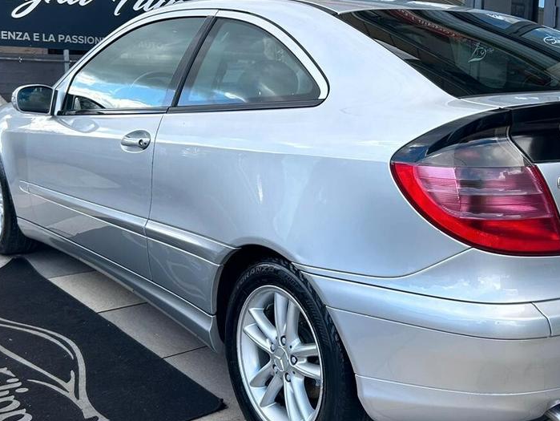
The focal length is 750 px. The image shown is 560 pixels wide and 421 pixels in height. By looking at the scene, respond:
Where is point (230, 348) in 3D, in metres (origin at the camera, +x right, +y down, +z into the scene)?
(-0.17, 0.48, 2.68)

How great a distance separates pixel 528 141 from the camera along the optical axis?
1.88 metres

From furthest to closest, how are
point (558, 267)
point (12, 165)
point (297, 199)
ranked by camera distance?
point (12, 165) > point (297, 199) > point (558, 267)

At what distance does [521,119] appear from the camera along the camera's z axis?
6.20 ft

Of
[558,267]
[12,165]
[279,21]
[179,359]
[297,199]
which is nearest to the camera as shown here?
[558,267]

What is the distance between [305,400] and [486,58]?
1271 millimetres

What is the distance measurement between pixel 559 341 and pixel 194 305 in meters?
1.44

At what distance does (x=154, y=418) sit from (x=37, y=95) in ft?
7.52

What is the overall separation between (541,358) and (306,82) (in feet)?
3.83

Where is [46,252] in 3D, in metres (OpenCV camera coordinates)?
(-1.50, 0.27, 5.09)

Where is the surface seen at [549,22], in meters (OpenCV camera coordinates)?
(2.67, -1.87, 7.16)

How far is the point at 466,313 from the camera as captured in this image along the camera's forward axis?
184cm

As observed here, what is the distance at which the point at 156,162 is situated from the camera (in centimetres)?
298

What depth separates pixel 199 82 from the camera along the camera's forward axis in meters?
2.96

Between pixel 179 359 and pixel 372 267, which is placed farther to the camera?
pixel 179 359

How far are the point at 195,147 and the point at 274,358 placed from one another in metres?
0.80

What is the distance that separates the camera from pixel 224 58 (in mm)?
2891

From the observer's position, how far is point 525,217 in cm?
185

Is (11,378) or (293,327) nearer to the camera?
(293,327)

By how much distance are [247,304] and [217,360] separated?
0.83 meters

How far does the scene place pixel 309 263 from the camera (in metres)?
2.18

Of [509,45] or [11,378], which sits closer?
[509,45]

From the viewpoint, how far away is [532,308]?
1816 millimetres
